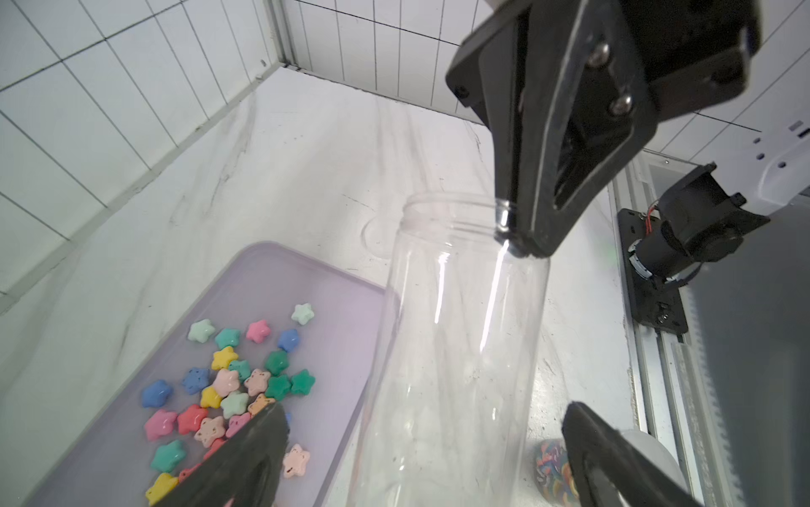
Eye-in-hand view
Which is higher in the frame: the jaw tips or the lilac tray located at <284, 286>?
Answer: The lilac tray located at <284, 286> is higher in the frame.
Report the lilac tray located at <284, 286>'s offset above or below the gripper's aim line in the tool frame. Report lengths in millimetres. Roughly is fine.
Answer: Go 100 millimeters down.
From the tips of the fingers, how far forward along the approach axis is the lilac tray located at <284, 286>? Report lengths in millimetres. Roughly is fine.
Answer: Looks like 230 millimeters.
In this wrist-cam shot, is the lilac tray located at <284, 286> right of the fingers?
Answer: Nope
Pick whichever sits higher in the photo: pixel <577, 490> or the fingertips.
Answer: The fingertips are higher in the photo.
